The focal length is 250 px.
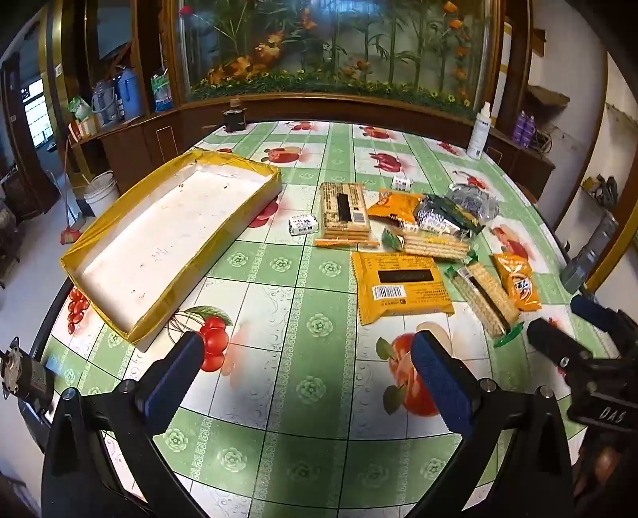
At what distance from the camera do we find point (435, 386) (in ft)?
0.253

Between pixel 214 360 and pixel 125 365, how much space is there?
0.090 meters

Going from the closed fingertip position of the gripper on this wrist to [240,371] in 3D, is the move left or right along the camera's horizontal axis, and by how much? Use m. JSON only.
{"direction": "left", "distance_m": 0.047}

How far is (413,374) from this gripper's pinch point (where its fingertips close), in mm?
88

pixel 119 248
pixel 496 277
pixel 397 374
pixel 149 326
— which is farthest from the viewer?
pixel 119 248

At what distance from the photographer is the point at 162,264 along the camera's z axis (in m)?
0.244

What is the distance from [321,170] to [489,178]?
1.373ft

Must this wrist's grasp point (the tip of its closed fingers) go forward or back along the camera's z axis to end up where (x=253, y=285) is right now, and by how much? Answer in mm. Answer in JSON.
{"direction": "forward", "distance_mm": 112}

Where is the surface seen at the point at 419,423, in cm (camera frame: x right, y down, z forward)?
(7.0, 10.0, 11.6)

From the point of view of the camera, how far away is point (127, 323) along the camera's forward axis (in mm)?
186

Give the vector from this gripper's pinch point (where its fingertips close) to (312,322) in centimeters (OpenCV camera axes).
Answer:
(0.4, 1.5, 6.7)

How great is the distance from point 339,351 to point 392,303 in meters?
0.063

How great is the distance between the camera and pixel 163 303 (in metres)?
0.186

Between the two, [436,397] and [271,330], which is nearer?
[436,397]

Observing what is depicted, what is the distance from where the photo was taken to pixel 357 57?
662mm

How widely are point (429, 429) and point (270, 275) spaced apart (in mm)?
203

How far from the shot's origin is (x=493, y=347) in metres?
0.150

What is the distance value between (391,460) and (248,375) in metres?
0.111

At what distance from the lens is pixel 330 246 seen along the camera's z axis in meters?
0.286

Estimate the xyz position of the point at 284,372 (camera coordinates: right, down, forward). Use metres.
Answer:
(-0.016, 0.077, 0.159)

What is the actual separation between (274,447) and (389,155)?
540mm

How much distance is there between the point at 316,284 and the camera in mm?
239

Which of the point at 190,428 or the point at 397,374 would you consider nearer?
the point at 190,428

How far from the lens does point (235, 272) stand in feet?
0.857

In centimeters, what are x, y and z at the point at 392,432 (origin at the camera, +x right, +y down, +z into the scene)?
(5.1, 10.3, 11.6)

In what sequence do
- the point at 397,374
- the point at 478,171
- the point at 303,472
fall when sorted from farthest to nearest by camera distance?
the point at 478,171 > the point at 397,374 > the point at 303,472
